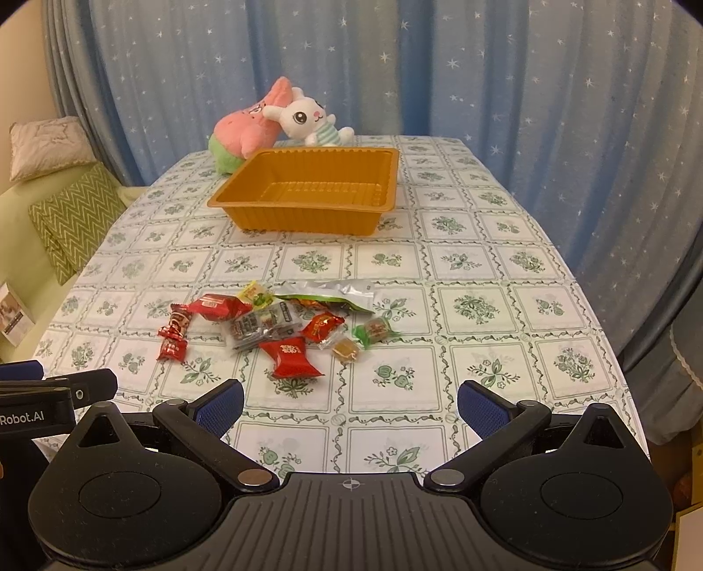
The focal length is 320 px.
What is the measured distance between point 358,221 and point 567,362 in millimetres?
314

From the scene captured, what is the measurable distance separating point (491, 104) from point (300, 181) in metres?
0.599

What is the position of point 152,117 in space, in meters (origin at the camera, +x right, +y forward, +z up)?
(-0.803, 0.997, 0.754)

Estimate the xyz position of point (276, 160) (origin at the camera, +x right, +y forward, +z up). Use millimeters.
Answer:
(-138, 563, 268)

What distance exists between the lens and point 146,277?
429 millimetres

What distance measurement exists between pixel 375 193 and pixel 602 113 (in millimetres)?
691

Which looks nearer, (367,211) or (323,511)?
(323,511)

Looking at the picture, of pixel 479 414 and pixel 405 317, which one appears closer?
pixel 479 414

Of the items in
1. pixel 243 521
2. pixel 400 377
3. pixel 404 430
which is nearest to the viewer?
pixel 243 521

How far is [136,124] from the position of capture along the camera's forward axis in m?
1.025

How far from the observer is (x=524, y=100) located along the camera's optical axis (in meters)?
0.679

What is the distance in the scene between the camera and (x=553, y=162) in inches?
29.66

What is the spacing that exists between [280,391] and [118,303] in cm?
29.8

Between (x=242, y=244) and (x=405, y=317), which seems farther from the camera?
(x=242, y=244)

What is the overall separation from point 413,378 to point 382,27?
78.9 cm

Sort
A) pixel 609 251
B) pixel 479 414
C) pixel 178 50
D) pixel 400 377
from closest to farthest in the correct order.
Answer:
pixel 479 414, pixel 400 377, pixel 178 50, pixel 609 251

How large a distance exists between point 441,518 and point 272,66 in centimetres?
113.6

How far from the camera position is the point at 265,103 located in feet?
1.977

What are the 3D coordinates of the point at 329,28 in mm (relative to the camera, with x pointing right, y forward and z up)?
(-58, 672, 764)

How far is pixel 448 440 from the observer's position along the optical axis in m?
0.255

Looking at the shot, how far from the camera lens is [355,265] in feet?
1.378

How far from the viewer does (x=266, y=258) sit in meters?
0.439

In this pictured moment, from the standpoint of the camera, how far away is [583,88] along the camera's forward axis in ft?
1.814
